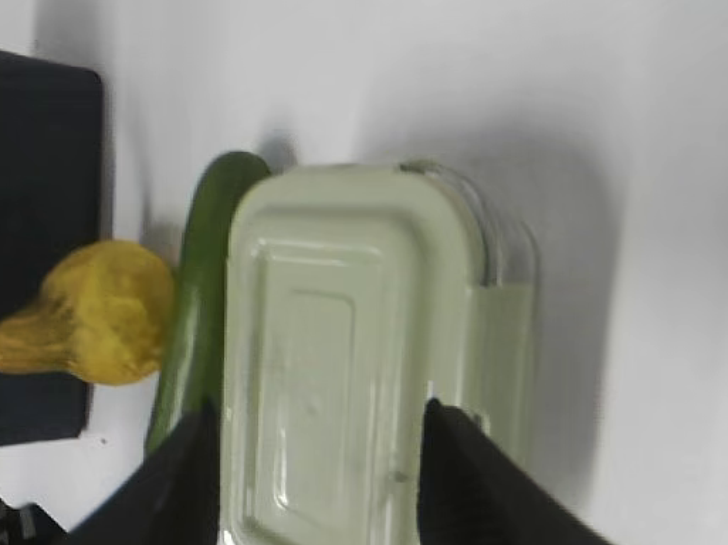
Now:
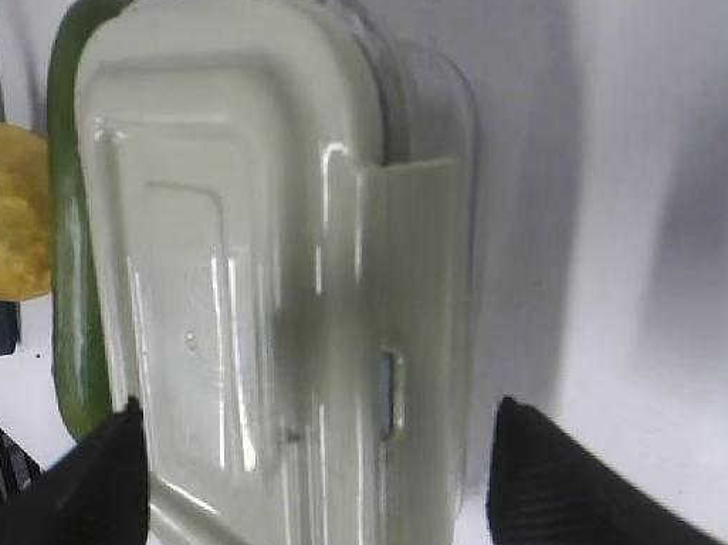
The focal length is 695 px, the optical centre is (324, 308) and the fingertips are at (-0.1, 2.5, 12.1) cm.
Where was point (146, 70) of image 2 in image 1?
[305, 212]
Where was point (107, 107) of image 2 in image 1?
[267, 234]
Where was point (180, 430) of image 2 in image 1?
[293, 482]
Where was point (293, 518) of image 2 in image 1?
out of view
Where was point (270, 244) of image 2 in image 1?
[396, 336]
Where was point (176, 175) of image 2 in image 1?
[319, 285]
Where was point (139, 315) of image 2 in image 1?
[266, 388]
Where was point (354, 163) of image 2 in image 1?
[466, 283]
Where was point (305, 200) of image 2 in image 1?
[426, 307]
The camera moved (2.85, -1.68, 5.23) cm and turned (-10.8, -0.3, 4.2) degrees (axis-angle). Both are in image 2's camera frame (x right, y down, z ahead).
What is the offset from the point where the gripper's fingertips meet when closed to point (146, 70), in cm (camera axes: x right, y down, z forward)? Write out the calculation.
Match in image 1: (305, 212)
Lens distortion: small
Without the rotation = (305, 212) rotated by (10.8, 0.3, -4.2) degrees = (296, 75)
Parallax in x = 296 − 146 = 150 px
Pixels from centre = 296 − 324 = -28 px
Depth = (focal length × move right − pixels from centre × move ahead) ÷ parallax = (695 × 2.85 − (-28) × 5.23) ÷ 150 = (1980.75 − (-146.44)) ÷ 150 = 2127.19 ÷ 150 = 14.2 cm
Right of the camera = (x − centre x) × depth ÷ focal length = (146 − 324) × 14.2 ÷ 695 = -3.6 cm
Down from the camera = (y − centre y) × depth ÷ focal length = (70 − 308) × 14.2 ÷ 695 = -4.9 cm
From the fingertips = (right, down, depth) − fingertips = (-3.6, -4.9, 14.2) − (-0.1, 2.5, 12.1) = (-3.5, -7.4, 2.1) cm
Between the fingers? no
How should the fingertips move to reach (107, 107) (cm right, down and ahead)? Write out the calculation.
Match in image 1: (267, 234)
Lens distortion: small
Without the rotation = (267, 234) rotated by (10.8, 0.3, -4.2) degrees = (258, 102)
Parallax in x = 258 − 107 = 151 px
Pixels from centre = 258 − 324 = -66 px
Depth = (focal length × move right − pixels from centre × move ahead) ÷ parallax = (695 × 2.85 − (-66) × 5.23) ÷ 151 = (1980.75 − (-345.18)) ÷ 151 = 2325.93 ÷ 151 = 15.4 cm
Right of the camera = (x − centre x) × depth ÷ focal length = (107 − 324) × 15.4 ÷ 695 = -4.8 cm
Down from the camera = (y − centre y) × depth ÷ focal length = (107 − 308) × 15.4 ÷ 695 = -4.5 cm
From the fingertips = (right, down, depth) − fingertips = (-4.8, -4.5, 15.4) − (-0.1, 2.5, 12.1) = (-4.7, -7.0, 3.3) cm
Between the fingers? no
